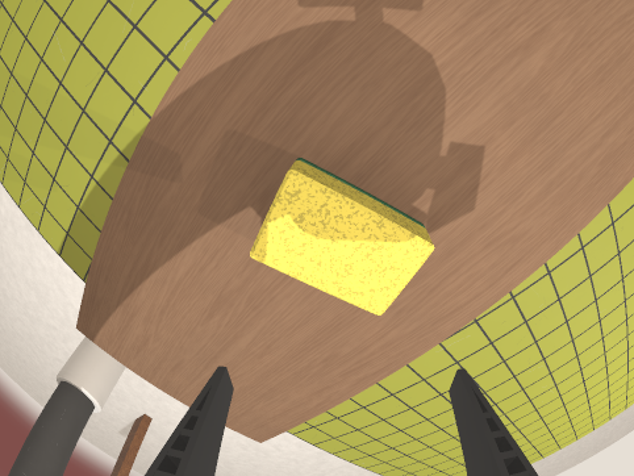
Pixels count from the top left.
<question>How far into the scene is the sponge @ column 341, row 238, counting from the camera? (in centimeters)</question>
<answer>17.3 cm, roughly.</answer>
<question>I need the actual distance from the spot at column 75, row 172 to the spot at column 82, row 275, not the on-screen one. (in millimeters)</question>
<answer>Looks like 107 mm.</answer>
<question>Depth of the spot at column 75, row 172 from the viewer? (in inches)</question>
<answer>It's roughly 8.0 in from the lens.</answer>
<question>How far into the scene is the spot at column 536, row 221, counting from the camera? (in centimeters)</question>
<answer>It's 18.7 cm away.</answer>
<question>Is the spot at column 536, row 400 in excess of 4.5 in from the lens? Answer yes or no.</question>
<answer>Yes.</answer>
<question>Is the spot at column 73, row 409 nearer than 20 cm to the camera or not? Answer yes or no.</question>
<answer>No.</answer>
